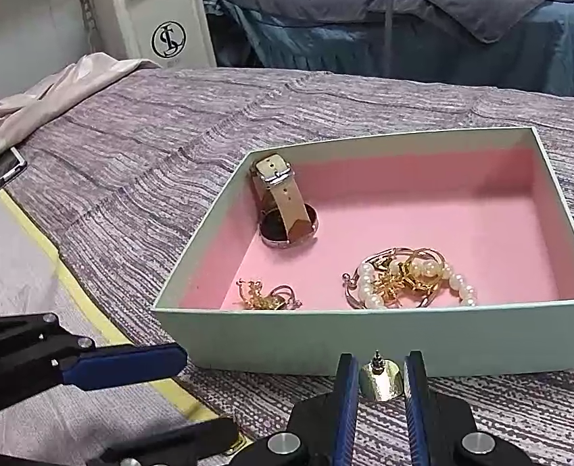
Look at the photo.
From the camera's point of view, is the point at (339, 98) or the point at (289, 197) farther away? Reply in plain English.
Between the point at (289, 197) and the point at (339, 98), the more distant from the lens is the point at (339, 98).
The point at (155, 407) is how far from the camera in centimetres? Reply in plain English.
From where the picture was taken, the point at (155, 407) is about 20.6 centimetres away.
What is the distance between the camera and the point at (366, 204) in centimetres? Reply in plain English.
The depth of the point at (366, 204) is 28.6 centimetres.
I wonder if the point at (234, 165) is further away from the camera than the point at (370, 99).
no
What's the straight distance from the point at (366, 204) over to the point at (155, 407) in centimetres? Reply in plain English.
The point at (366, 204) and the point at (155, 407) sit about 19.1 centimetres from each other.
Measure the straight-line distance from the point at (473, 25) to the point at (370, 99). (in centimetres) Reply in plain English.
As the crow flies, the point at (473, 25) to the point at (370, 99) is 45.1 centimetres.
